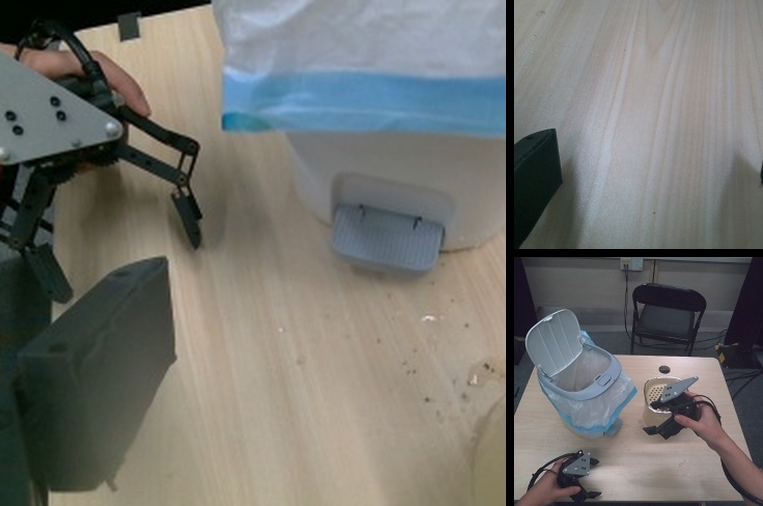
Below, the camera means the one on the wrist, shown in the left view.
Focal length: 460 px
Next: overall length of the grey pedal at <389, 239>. 0.067 m.
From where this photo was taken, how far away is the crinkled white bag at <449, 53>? 0.142 m.
